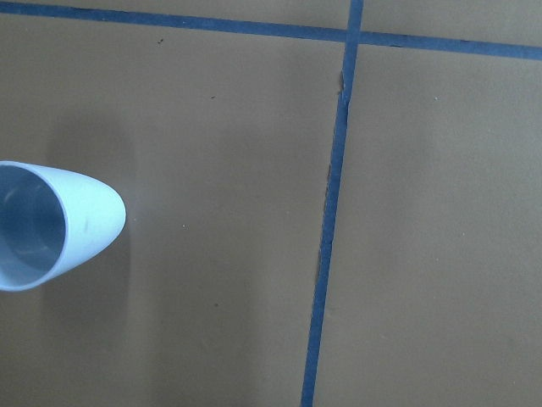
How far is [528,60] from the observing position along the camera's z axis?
1.011 ft

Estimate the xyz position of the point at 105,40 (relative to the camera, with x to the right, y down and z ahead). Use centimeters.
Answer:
(-14.1, -13.7, 33.1)

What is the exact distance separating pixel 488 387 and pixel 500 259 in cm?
10.8

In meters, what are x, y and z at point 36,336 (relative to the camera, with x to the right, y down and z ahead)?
(-0.209, 0.119, 0.348)

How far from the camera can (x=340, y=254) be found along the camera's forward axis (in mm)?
326

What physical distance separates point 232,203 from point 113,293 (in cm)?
13.1

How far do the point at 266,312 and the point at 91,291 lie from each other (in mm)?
154

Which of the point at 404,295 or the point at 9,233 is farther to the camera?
the point at 404,295

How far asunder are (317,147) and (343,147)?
2.1 centimetres

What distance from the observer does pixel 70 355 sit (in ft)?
1.136

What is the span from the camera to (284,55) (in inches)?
12.64

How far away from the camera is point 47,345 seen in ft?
1.139

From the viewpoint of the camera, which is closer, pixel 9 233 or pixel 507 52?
pixel 9 233

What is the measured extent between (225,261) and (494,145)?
0.239 meters

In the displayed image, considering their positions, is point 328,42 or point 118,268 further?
point 118,268

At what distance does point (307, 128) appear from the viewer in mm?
322

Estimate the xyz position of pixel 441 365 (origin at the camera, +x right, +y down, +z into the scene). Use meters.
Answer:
(0.141, 0.136, 0.326)

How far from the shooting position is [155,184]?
33.4cm

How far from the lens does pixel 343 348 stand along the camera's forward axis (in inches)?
13.01

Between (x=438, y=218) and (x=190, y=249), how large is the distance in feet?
0.682

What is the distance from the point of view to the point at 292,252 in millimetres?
328
